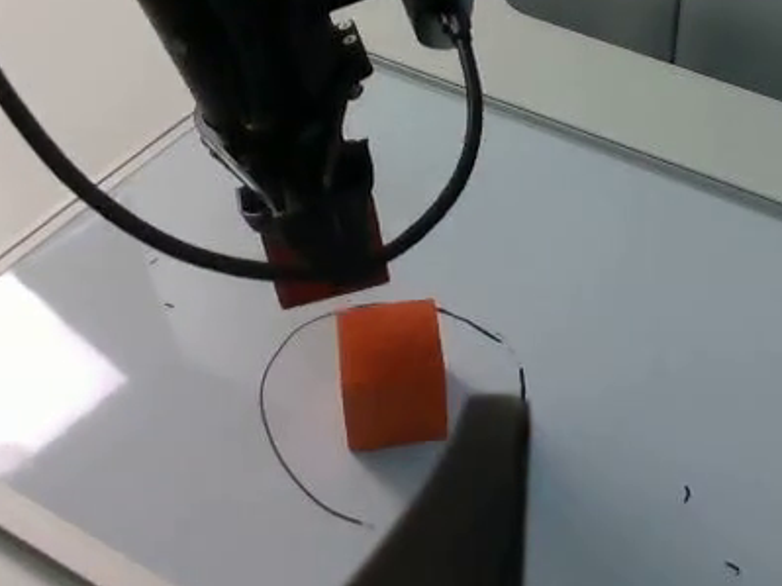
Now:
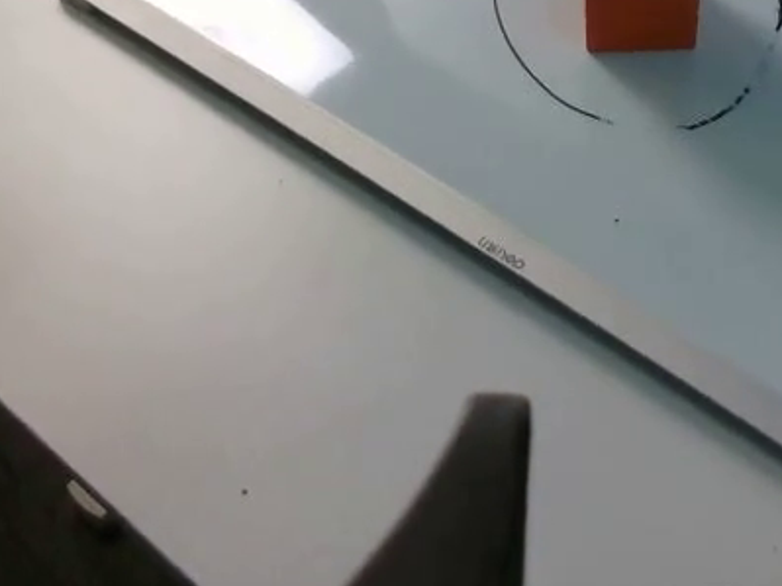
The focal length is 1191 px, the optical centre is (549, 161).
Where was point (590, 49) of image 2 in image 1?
[352, 449]
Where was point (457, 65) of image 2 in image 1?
[226, 476]
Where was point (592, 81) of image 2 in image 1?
[355, 482]
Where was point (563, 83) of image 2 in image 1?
[327, 486]
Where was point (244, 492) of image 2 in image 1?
out of view
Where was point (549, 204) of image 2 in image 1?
out of view
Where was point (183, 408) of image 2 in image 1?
out of view
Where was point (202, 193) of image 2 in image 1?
out of view
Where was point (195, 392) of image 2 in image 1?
out of view
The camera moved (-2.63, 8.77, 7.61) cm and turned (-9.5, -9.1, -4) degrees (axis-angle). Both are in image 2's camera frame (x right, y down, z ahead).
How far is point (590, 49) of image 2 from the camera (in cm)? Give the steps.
In image 1: (352, 449)
Lens distortion: small
With the camera's turn undone = (352, 449) rotated by (9.5, 9.1, 4) degrees = (534, 236)
Parallax in y = 236 − 49 = 187 px
Pixels from centre = 236 − 161 = 75 px
Depth = (focal length × move down − pixels from centre × move ahead) ÷ parallax = (1191 × 8.77 − 75 × 7.61) ÷ 187 = (10445.07 − 570.75) ÷ 187 = 9874.32 ÷ 187 = 52.8 cm
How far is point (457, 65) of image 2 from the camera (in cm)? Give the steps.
In image 1: (226, 476)
Lens distortion: small
With the camera's turn undone = (226, 476) rotated by (9.5, 9.1, 4) degrees = (415, 250)
Parallax in y = 250 − 65 = 185 px
Pixels from centre = 250 − 161 = 89 px
Depth = (focal length × move down − pixels from centre × move ahead) ÷ parallax = (1191 × 8.77 − 89 × 7.61) ÷ 185 = (10445.07 − 677.29) ÷ 185 = 9767.78 ÷ 185 = 52.8 cm
